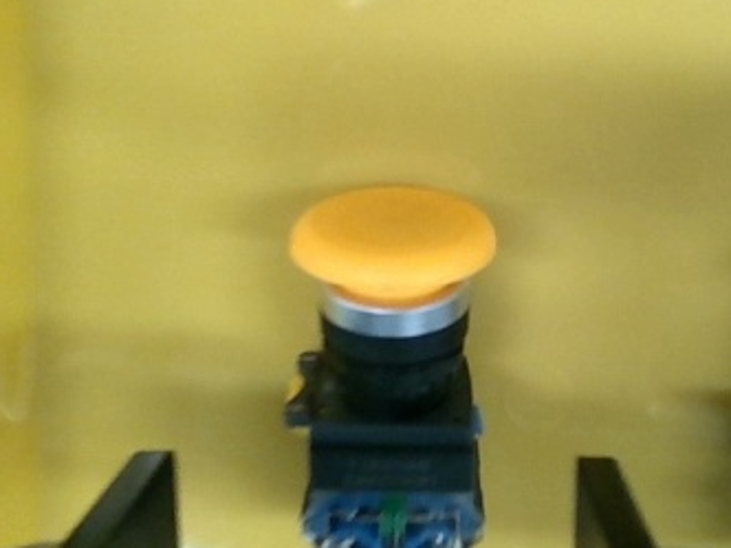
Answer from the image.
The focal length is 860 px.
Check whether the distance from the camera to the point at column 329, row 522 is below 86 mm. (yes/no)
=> No.
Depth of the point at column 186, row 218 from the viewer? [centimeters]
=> 18.7
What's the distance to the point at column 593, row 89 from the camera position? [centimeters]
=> 17.0
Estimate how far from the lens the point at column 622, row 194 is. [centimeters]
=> 17.8
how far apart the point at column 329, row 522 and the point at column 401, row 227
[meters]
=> 0.062
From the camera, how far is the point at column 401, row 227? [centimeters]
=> 16.5
